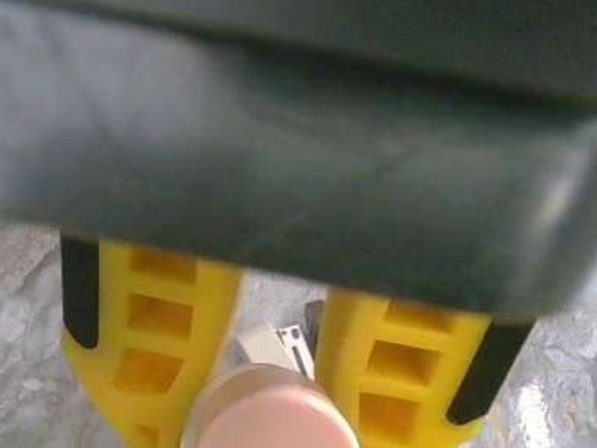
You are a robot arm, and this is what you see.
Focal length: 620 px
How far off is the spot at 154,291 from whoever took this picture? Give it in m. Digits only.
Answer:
0.092
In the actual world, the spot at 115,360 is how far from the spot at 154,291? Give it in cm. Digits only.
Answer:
1.7
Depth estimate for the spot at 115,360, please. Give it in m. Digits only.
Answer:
0.100
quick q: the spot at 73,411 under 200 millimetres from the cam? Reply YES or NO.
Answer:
NO
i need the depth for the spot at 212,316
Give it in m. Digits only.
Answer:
0.095
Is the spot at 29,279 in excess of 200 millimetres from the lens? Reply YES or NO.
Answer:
YES
